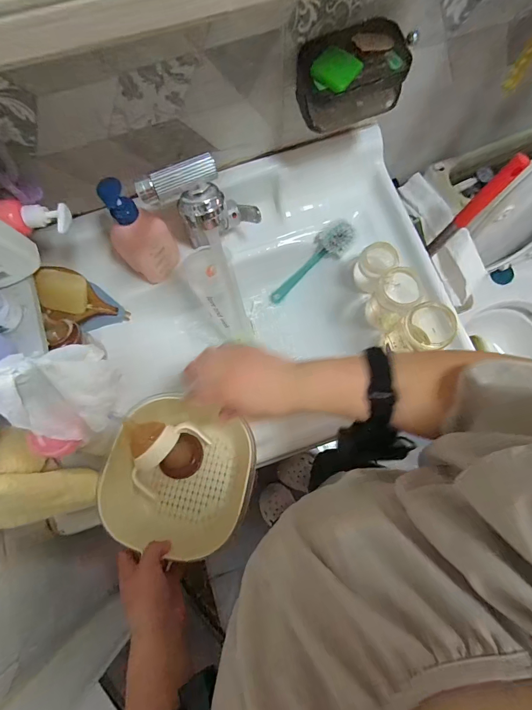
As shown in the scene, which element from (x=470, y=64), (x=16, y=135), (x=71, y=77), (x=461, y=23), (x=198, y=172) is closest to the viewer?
(x=198, y=172)

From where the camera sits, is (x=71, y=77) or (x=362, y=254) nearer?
(x=71, y=77)

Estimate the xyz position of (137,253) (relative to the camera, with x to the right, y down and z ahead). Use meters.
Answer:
(-0.201, -0.159, 0.552)

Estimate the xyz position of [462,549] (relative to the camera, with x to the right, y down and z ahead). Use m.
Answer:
(0.099, 0.098, 0.179)

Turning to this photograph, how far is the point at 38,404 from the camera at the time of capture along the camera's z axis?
1.288 ft

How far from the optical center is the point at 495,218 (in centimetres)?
67.4

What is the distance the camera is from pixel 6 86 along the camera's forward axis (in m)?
0.39

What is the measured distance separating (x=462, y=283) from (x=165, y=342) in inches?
23.45

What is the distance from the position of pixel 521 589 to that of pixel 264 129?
627 millimetres

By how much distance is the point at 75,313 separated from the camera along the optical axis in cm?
58.5

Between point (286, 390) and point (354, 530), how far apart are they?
16.2 cm

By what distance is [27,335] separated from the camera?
1.499ft

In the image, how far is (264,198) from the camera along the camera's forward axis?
642 millimetres

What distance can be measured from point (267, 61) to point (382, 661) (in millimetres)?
615

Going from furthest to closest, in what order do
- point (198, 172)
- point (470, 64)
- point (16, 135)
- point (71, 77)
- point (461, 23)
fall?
point (470, 64)
point (461, 23)
point (16, 135)
point (71, 77)
point (198, 172)

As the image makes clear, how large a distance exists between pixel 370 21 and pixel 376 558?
58.8 cm

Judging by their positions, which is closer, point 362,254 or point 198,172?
point 198,172

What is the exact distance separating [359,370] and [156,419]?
1.018 ft

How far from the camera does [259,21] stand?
1.360 feet

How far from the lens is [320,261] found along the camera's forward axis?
677 mm

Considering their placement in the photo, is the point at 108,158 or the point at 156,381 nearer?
the point at 108,158

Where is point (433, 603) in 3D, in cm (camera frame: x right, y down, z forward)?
(8.6, 12.7, 18.0)

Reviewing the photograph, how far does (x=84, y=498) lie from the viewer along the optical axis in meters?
0.46
